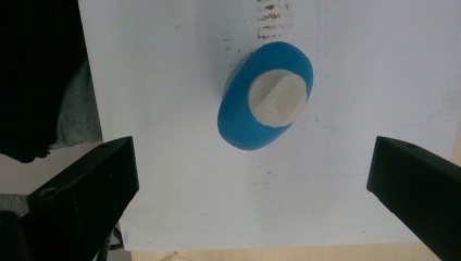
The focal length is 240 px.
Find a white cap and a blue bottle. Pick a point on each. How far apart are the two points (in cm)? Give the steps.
White cap: pixel (277, 98), depth ~ 12.6 cm
Blue bottle: pixel (270, 83), depth ~ 12.5 cm
Difference across the image ~ 0.9 cm
Depth difference = 12.6 - 12.5 = 0.1 cm
Total distance = sqrt(difference across the image**2 + depth difference**2) = sqrt(0.9**2 + 0.1**2) = 0.9 cm
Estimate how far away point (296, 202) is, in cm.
36.2
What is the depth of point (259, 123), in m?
0.15
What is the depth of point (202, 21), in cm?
29.7
